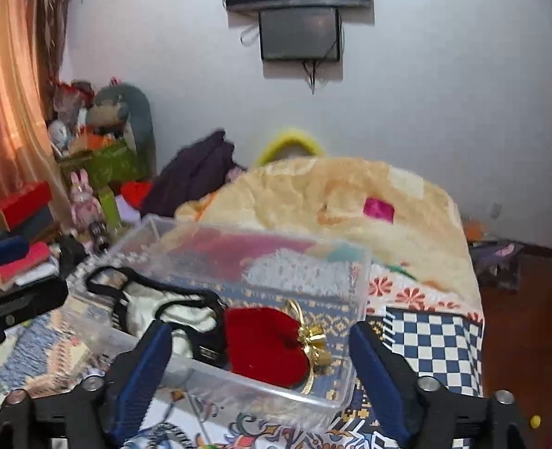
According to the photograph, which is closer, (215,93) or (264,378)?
(264,378)

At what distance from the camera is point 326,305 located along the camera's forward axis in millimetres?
294

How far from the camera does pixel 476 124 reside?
1.222 m

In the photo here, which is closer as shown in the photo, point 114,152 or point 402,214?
point 402,214

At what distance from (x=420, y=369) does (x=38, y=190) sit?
131.5 cm

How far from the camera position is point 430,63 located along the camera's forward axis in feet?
3.782

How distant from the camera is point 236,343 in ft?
0.736

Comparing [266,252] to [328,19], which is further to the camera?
[328,19]

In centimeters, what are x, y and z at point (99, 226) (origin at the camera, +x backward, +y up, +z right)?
(-97.9, 0.8, -68.8)

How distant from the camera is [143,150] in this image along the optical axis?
5.201 feet

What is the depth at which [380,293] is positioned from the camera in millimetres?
365

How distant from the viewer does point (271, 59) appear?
129.9 cm

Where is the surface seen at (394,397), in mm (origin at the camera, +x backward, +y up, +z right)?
(-66, -48, 35)

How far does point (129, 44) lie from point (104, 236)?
1.363m

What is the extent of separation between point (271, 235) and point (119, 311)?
16.4cm

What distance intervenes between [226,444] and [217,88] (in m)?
1.655

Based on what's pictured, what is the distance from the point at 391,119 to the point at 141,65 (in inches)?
59.73

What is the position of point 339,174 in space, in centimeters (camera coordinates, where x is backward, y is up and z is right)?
(-79.0, 14.2, 17.7)

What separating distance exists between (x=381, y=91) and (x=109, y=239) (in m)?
1.418

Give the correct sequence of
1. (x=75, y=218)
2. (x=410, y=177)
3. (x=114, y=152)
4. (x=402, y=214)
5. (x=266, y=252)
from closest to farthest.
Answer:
(x=266, y=252), (x=402, y=214), (x=410, y=177), (x=75, y=218), (x=114, y=152)

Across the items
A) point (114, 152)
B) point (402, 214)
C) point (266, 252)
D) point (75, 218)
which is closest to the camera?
point (266, 252)

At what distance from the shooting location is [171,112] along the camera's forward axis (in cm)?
161.6

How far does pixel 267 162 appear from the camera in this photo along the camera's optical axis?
163.1cm
